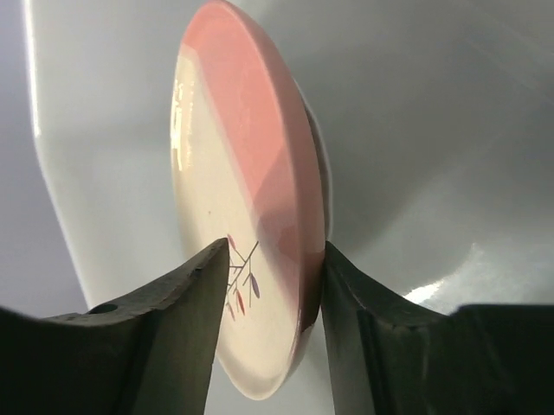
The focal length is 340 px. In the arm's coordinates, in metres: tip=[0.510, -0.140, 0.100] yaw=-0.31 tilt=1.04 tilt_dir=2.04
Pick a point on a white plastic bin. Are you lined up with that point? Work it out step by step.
White plastic bin: pixel (434, 130)
Spot straight below the gripper: (272, 247)
Gap right in the picture ≈ 0.029 m
Gap up in the picture ≈ 0.050 m
Picture right, in the arm's axes = (cos(yaw), sin(yaw)) = (cos(-0.31), sin(-0.31)) = (0.952, -0.305)
Picture up, in the arm's axes = (-sin(yaw), cos(yaw)) = (0.305, 0.952)
Move = gap right × picture right + gap up × picture up = 0.029 × (0.952, -0.305) + 0.050 × (0.305, 0.952) = (0.043, 0.039) m
Goal = tip + move = (0.510, -0.140) + (0.043, 0.039) = (0.553, -0.101) m
Length of the move = √(0.043² + 0.039²) = 0.058 m
Lined up (within 0.02 m)? 0.058 ≥ 0.02, so no
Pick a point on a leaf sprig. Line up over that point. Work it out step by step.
Leaf sprig: pixel (254, 285)
Spot straight below the gripper: (272, 247)
Gap right in the picture ≈ -0.021 m
Gap up in the picture ≈ -0.027 m
Picture right, in the arm's axes = (cos(yaw), sin(yaw)) = (cos(-0.31), sin(-0.31)) = (0.952, -0.305)
Picture up, in the arm's axes = (-sin(yaw), cos(yaw)) = (0.305, 0.952)
Move = gap right × picture right + gap up × picture up = -0.021 × (0.952, -0.305) + (-0.027) × (0.305, 0.952) = (-0.028, -0.019) m
Goal = tip + move = (0.510, -0.140) + (-0.028, -0.019) = (0.482, -0.159) m
Length of the move = √((-0.028)² + (-0.019)²) = 0.034 m
Lined up to begin with (within 0.02 m)? 0.034 ≥ 0.02, so no
